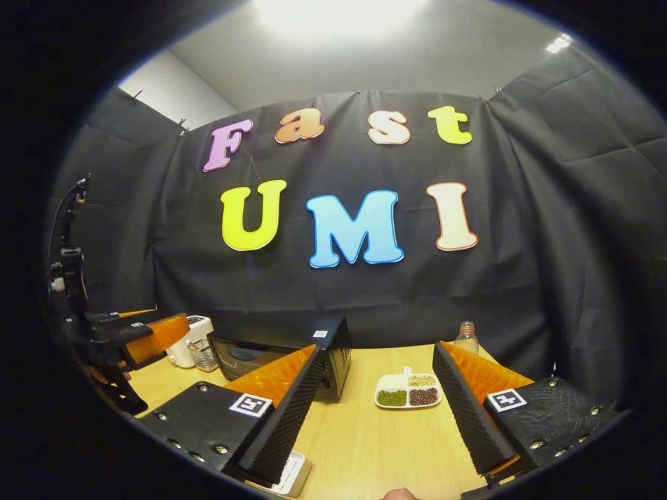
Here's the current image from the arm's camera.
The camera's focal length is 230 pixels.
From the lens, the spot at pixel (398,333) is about 27.4 inches away.
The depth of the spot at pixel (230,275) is 33.4 inches.
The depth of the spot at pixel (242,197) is 33.8 inches.
